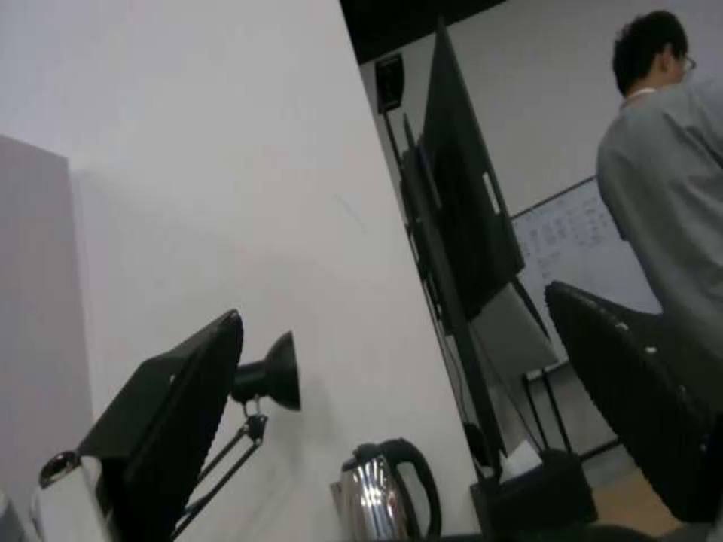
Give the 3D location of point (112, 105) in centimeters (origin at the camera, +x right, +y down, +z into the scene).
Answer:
(-74.1, -38.3, 107.5)

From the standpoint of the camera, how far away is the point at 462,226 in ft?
3.33

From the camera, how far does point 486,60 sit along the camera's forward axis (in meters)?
3.34

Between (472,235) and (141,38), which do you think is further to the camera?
(141,38)

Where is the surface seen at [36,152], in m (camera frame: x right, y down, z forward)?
(-0.837, -0.239, 0.929)

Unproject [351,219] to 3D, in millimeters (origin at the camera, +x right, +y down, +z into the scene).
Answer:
(-25, -110, 954)

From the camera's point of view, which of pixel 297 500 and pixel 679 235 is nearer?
pixel 297 500

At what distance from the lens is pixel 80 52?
111.8 centimetres

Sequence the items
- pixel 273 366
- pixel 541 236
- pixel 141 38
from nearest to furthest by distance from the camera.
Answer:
1. pixel 273 366
2. pixel 141 38
3. pixel 541 236

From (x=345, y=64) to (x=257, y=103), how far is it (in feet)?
0.87

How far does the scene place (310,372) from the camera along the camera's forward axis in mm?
884

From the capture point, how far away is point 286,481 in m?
0.84

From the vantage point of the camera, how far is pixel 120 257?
38.89 inches

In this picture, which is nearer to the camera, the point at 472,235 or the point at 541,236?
the point at 472,235

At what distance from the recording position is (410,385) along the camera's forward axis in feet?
2.83

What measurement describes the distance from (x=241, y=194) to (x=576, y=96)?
3.29 meters

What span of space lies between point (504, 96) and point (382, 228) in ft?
9.36

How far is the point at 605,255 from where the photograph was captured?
2700mm

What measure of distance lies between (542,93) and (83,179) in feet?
11.21

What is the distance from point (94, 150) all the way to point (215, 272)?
19.17 inches

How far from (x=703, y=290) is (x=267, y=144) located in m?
1.33

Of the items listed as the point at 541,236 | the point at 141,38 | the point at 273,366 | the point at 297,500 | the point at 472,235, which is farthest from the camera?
the point at 541,236

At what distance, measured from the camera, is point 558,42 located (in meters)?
3.30
